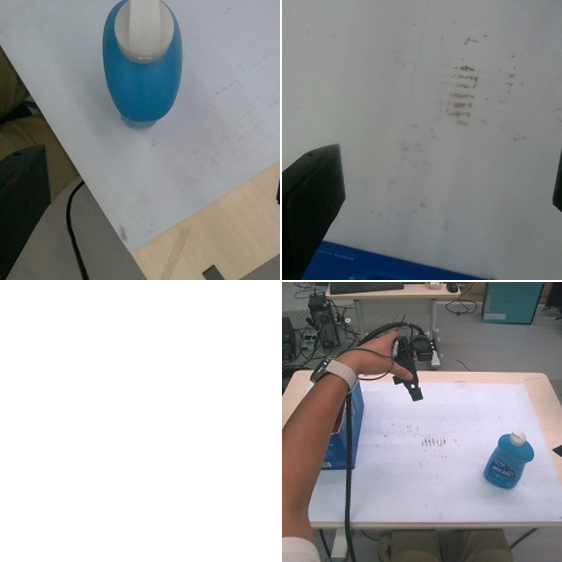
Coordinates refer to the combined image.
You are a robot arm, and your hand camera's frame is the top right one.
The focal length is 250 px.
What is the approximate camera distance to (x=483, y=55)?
30.5cm

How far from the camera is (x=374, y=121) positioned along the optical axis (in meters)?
0.33

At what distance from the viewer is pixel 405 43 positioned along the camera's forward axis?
315 mm

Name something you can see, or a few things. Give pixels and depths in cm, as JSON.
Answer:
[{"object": "blue box", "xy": [380, 265], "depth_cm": 32.9}]

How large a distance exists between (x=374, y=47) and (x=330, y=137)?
13.1 centimetres

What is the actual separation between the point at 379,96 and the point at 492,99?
0.14m

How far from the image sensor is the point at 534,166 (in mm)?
309

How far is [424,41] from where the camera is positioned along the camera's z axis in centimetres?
31.2

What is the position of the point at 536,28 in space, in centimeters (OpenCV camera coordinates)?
(13.5, -13.1, 29.5)

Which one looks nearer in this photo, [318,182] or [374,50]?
[318,182]

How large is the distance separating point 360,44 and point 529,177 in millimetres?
270

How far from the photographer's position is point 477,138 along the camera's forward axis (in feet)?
1.03

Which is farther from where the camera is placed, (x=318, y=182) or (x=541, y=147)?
(x=541, y=147)

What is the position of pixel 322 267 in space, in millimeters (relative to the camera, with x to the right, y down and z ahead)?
(-122, 157, 310)

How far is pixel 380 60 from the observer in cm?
32.0

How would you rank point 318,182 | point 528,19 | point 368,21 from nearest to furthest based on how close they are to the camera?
point 318,182
point 528,19
point 368,21

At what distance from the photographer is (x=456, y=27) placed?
30.6 centimetres

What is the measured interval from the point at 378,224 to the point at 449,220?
0.10m
